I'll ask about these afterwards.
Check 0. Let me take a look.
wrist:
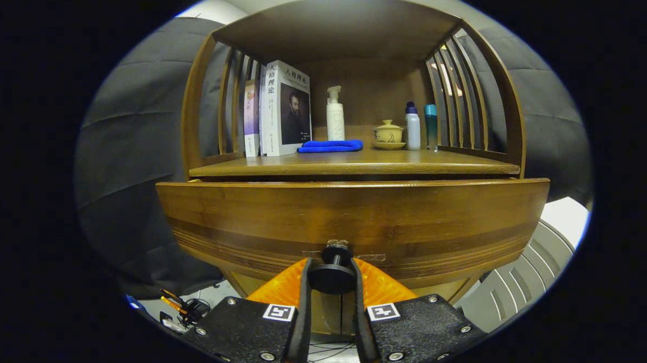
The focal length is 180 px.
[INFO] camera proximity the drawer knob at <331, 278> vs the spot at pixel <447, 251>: the drawer knob at <331, 278>
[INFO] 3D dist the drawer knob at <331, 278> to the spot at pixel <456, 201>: 12 cm
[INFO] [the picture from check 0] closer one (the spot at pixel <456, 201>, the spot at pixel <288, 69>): the spot at pixel <456, 201>
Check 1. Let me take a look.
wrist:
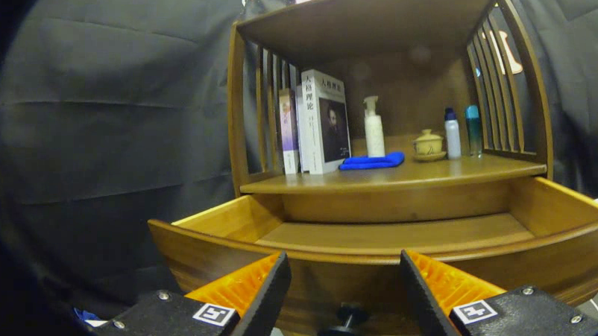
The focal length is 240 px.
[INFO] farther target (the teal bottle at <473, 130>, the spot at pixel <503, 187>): the teal bottle at <473, 130>
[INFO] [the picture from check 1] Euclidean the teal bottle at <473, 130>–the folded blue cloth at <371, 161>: 27 cm
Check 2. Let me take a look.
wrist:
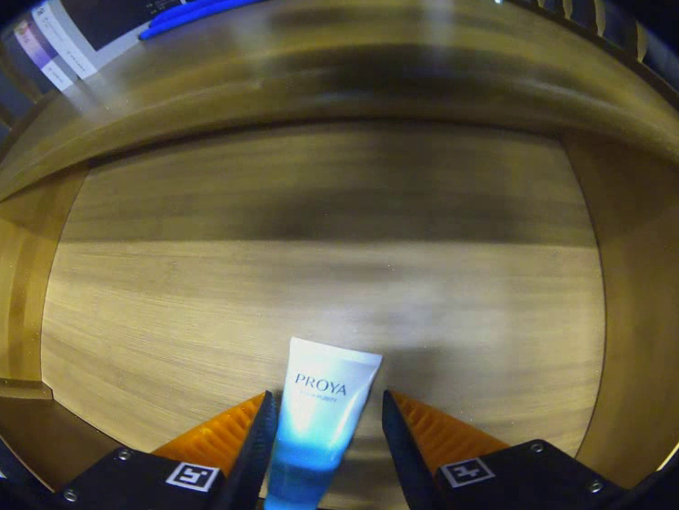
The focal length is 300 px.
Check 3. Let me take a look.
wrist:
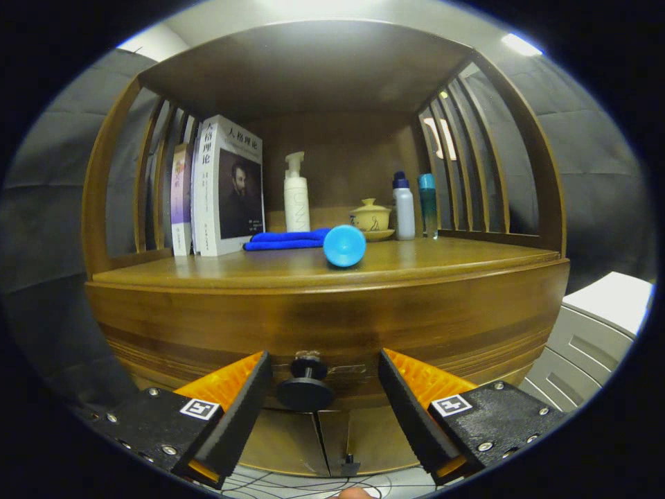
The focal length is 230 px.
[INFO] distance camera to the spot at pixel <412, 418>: 7 cm
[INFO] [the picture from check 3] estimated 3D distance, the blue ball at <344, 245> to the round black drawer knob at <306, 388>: 11 cm
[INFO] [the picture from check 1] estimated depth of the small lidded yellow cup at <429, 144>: 50 cm
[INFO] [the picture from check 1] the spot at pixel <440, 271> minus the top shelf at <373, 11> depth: -27 cm
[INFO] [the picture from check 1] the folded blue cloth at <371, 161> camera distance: 54 cm
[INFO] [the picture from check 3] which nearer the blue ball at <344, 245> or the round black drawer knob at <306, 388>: the round black drawer knob
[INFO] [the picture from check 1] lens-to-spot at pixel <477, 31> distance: 37 cm
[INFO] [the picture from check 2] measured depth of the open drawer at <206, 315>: 17 cm
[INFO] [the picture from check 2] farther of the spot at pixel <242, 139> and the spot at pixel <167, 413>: the spot at pixel <242, 139>
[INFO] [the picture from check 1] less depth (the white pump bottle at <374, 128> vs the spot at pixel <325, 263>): the spot at pixel <325, 263>
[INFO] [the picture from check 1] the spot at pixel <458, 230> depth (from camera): 35 cm
